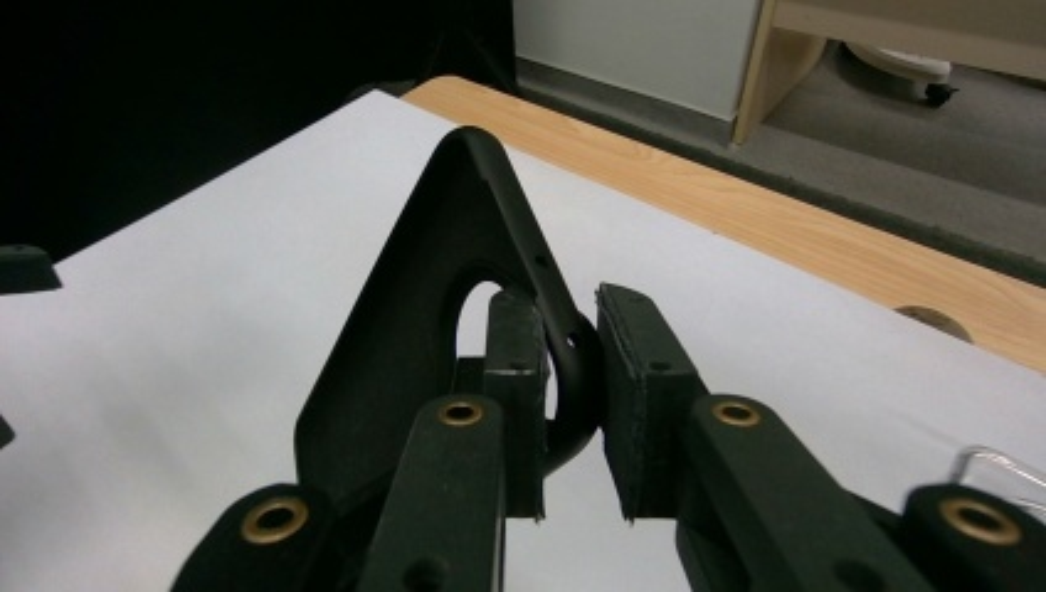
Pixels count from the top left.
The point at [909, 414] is 0 millimeters above the tabletop.
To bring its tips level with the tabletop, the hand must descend 188 millimeters.
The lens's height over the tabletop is 277 millimeters.
